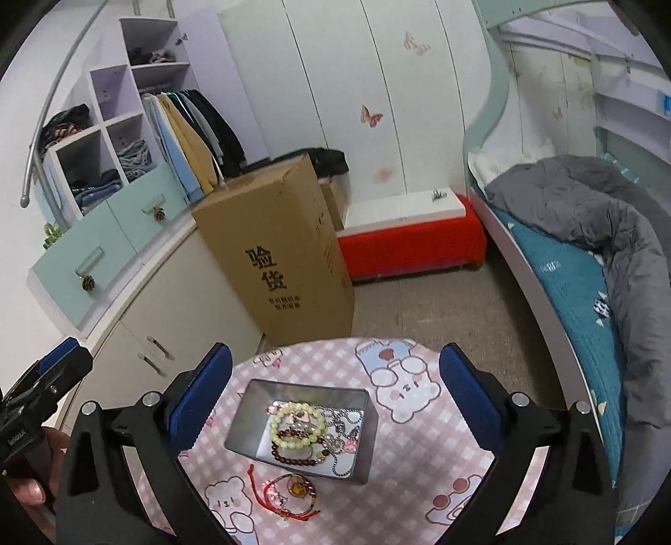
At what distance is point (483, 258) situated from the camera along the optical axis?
1.262 m

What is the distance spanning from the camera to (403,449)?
22.3 cm

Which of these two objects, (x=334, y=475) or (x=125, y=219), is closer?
(x=334, y=475)

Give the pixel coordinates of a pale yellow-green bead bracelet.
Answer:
[297,424]

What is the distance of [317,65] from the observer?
103.2 cm

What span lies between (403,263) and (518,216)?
65.2 centimetres

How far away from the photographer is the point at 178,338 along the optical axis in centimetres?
77.9

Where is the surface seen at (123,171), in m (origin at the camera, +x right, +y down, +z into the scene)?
(-0.811, -0.392, 0.690)

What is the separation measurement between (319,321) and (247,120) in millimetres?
1141

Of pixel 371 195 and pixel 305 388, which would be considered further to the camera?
pixel 371 195

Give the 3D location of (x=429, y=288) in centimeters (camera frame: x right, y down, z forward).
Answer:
(51.4, 8.2, 134.7)

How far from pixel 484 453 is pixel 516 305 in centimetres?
115.1

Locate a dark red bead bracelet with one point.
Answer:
[294, 458]

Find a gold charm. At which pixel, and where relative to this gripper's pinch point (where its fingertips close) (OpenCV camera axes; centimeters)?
[298,489], offset (-4.0, 20.0, 7.8)

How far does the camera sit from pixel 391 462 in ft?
0.707

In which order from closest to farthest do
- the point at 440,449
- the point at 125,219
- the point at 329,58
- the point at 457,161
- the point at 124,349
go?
the point at 440,449, the point at 124,349, the point at 125,219, the point at 329,58, the point at 457,161

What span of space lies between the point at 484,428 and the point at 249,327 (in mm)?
1255

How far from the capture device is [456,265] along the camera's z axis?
1.322 meters

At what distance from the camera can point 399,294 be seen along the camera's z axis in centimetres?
138.3

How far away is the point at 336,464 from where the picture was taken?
228 mm
